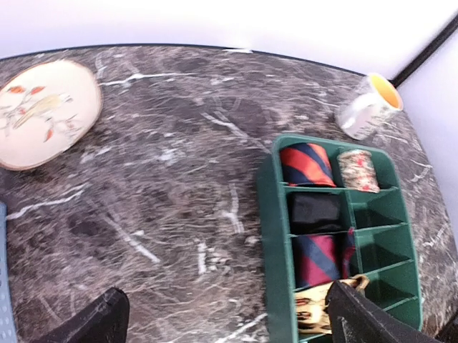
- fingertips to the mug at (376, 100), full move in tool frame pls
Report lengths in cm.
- 26.2 cm to the right, 5.7 cm up, 31.7 cm forward
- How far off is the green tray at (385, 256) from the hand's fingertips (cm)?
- 36.5 cm
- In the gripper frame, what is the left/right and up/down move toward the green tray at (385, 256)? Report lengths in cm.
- 26.5 cm to the right, 17.4 cm down
